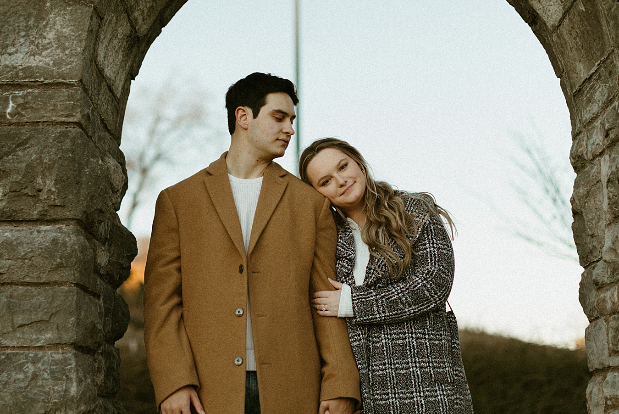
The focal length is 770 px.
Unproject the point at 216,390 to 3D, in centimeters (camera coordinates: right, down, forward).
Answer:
(-32, 63, 264)

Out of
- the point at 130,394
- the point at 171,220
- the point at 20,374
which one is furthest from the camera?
the point at 130,394

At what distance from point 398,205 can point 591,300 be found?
2.77 feet

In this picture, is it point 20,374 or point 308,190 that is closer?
point 20,374

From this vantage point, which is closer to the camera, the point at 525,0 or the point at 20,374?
the point at 20,374

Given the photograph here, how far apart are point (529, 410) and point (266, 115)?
4.29 meters

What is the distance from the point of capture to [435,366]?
279 centimetres

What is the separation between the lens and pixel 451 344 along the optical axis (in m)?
2.92

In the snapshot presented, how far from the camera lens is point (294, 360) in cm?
270

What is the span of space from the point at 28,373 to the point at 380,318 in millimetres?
1204

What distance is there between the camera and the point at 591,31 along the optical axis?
117 inches

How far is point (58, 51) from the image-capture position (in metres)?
2.65

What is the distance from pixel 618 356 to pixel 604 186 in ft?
2.01

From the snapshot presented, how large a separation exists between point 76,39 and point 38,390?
46.6 inches

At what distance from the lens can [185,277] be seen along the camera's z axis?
9.13 ft

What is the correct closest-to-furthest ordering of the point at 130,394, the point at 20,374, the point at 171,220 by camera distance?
the point at 20,374, the point at 171,220, the point at 130,394

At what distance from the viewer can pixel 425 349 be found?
2804 millimetres

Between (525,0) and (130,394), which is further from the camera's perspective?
(130,394)

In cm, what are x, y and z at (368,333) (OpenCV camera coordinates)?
(22, 47, 284)

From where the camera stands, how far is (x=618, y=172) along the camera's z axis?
2.64 meters

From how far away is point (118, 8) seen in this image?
2.92 m

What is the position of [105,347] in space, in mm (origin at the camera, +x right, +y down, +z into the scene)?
(-729, 502, 2731)

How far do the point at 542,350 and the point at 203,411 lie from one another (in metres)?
4.75
